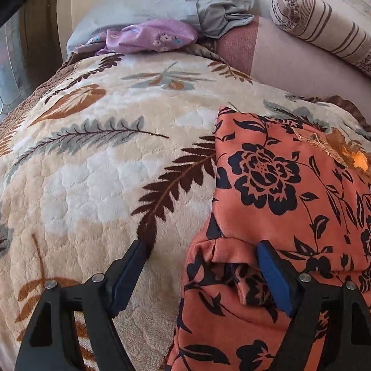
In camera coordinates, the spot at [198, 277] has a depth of 3.8 inches.
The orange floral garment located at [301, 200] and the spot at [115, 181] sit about 6.4 inches from each other.
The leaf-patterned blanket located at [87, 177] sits 6.0 inches from the camera.
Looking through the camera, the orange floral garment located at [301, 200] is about 4.8 inches away.
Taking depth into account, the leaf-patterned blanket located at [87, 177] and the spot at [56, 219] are 2.0 inches apart.
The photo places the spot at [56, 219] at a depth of 4.8 inches.
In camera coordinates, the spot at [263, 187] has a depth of 4.9 inches.
